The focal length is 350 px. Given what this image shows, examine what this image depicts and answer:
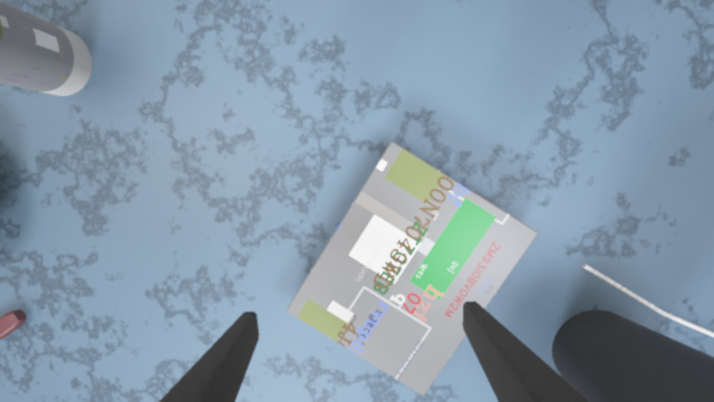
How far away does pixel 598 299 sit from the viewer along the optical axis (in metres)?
0.25

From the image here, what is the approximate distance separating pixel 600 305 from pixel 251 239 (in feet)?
0.86

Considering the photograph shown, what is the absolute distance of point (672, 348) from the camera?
7.22 inches

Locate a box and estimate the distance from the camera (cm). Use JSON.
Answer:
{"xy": [409, 268], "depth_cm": 22.7}

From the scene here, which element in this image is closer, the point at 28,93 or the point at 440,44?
the point at 440,44

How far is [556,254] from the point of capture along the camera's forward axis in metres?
0.25

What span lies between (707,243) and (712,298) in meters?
0.04

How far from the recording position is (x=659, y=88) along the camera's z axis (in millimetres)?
234

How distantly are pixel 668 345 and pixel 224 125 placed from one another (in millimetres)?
304

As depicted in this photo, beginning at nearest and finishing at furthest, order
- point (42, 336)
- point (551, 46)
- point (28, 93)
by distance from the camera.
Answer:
1. point (551, 46)
2. point (28, 93)
3. point (42, 336)

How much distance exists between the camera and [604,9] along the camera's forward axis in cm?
23.1

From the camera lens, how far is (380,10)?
0.783 feet

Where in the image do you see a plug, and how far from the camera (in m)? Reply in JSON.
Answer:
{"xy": [11, 322], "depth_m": 0.268}

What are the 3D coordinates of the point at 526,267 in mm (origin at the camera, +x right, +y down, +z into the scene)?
(123, 48, 251)

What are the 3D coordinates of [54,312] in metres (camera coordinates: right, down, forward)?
(-0.242, 0.089, 0.276)

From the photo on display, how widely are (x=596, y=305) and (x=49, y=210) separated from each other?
0.42 m

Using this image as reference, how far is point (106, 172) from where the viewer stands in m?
0.26

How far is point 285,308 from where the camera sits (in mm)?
265

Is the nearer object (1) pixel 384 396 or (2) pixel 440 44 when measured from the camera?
(2) pixel 440 44
